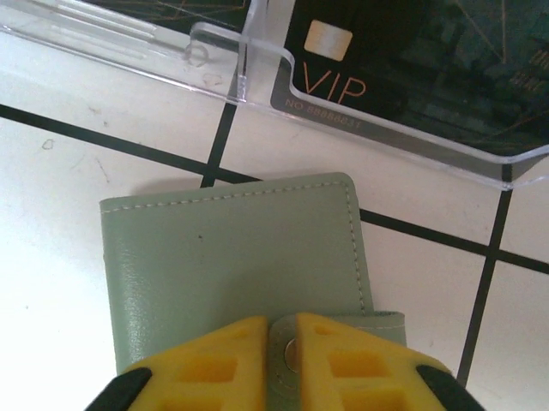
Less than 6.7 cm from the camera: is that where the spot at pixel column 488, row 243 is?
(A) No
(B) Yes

(A) No

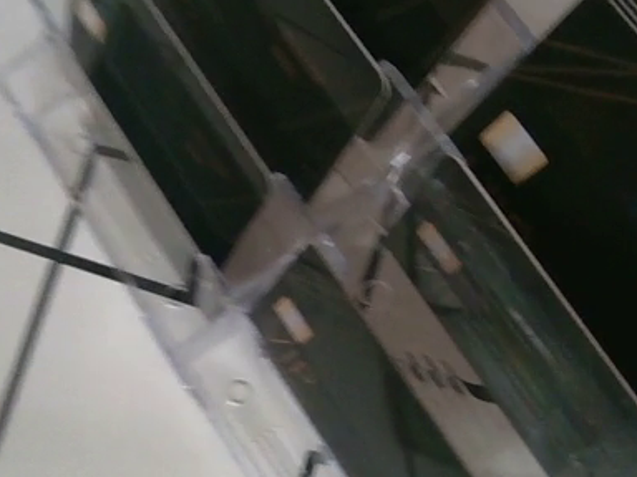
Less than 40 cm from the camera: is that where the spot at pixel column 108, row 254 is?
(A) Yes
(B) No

(A) Yes

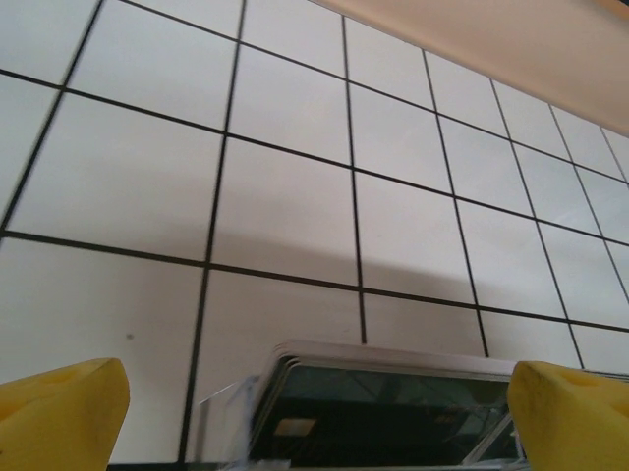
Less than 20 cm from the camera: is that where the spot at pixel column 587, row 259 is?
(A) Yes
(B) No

(B) No

